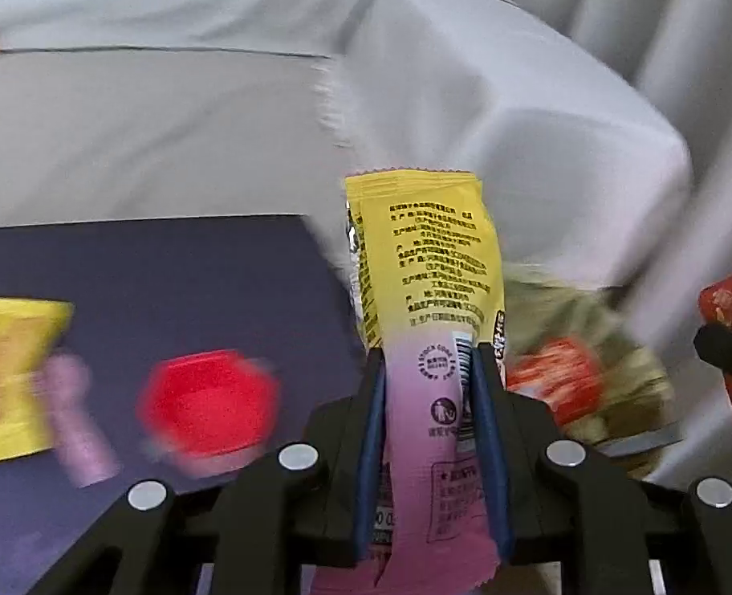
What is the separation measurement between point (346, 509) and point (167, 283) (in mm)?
318

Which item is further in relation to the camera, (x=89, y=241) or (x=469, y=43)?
(x=469, y=43)

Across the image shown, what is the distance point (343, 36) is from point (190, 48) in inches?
11.02

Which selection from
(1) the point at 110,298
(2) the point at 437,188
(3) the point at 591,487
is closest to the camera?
(3) the point at 591,487

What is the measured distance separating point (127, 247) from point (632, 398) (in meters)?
0.446

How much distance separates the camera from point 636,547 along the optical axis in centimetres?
5.4

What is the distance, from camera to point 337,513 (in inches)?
2.87

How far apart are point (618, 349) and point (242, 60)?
28.19 inches

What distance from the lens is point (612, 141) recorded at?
42.2cm

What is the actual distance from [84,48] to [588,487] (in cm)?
93.2

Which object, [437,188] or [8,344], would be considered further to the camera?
[8,344]

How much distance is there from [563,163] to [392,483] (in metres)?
0.410

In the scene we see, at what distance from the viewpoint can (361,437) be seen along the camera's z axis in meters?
0.089

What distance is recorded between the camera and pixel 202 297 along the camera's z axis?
351 millimetres

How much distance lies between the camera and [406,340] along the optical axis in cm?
11.4

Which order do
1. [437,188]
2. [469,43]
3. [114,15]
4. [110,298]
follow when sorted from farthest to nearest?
1. [114,15]
2. [469,43]
3. [110,298]
4. [437,188]

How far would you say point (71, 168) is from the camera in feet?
1.527

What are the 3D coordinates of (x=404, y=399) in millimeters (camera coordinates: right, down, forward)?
(8, 23, 107)

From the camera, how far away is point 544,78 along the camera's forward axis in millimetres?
419

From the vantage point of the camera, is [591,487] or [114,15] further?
[114,15]

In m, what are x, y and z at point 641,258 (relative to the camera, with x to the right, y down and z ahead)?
(0.344, -0.043, 0.549)

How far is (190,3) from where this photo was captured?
0.733m

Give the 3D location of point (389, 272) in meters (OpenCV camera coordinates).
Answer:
(0.006, -0.006, 0.122)
